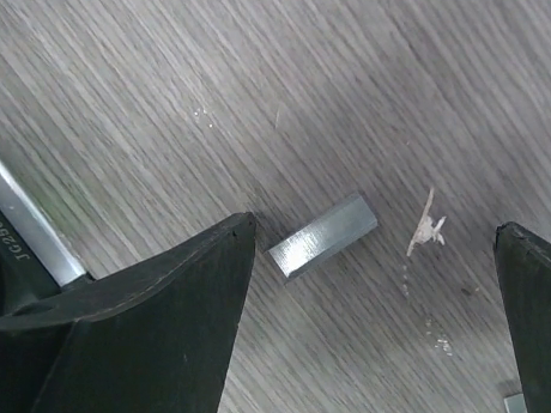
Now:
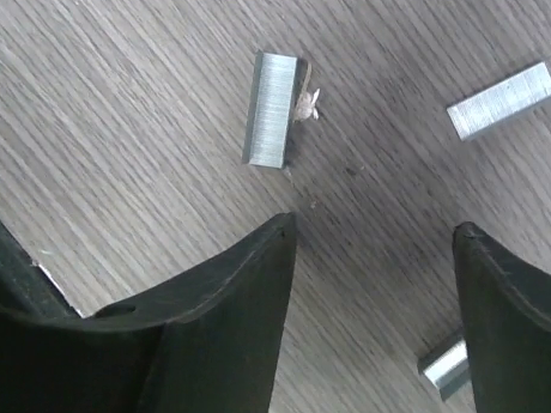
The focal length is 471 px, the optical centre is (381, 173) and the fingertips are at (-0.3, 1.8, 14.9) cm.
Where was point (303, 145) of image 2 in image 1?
[422, 267]
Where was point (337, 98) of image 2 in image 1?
[456, 223]
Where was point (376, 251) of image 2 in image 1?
[486, 367]
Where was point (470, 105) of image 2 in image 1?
out of view
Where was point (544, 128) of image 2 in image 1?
out of view
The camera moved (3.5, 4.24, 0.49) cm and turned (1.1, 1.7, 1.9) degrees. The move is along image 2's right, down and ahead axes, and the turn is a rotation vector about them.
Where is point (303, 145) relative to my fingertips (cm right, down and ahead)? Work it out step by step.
Same point in image 1: (422, 267)
Lens distortion: small
With the camera's turn undone = (422, 267) rotated by (-1.1, -1.7, -1.9) degrees = (411, 275)
Disparity in y = 275 - 145 = 130 px
Pixels from centre = 275 - 173 = 102 px
Depth = (focal length × move down - pixels from centre × move ahead) / disparity = (471 × 4.24 - 102 × 0.49) / 130 = (1997.04 - 49.98) / 130 = 1947.06 / 130 = 15.0 cm
Right of the camera = (x - centre x) × depth / focal length = (303 - 381) × 15.0 / 471 = -2.5 cm
Down from the camera = (y - centre y) × depth / focal length = (145 - 173) × 15.0 / 471 = -0.9 cm
Offset = (right, down, depth) - fingertips = (-2.5, -0.9, 15.0) - (-0.3, 1.8, 14.9) = (-2.2, -2.7, 0.1) cm
Would the fingertips close on that exact spot? no
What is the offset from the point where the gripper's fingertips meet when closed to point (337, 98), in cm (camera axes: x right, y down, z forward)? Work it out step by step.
Same point in image 1: (456, 223)
Lens distortion: small
With the camera's turn undone = (456, 223) rotated by (-1.1, -1.7, -1.9) degrees = (444, 230)
Disparity in y = 230 - 98 = 132 px
Pixels from centre = 230 - 173 = 57 px
Depth = (focal length × move down - pixels from centre × move ahead) / disparity = (471 × 4.24 - 57 × 0.49) / 132 = (1997.04 - 27.93) / 132 = 1969.11 / 132 = 14.9 cm
Right of the camera = (x - centre x) × depth / focal length = (337 - 381) × 14.9 / 471 = -1.4 cm
Down from the camera = (y - centre y) × depth / focal length = (98 - 173) × 14.9 / 471 = -2.4 cm
Offset = (right, down, depth) - fingertips = (-1.4, -2.4, 14.9) - (-0.3, 1.8, 14.9) = (-1.1, -4.2, 0.0) cm
Would the fingertips close on that exact spot? no
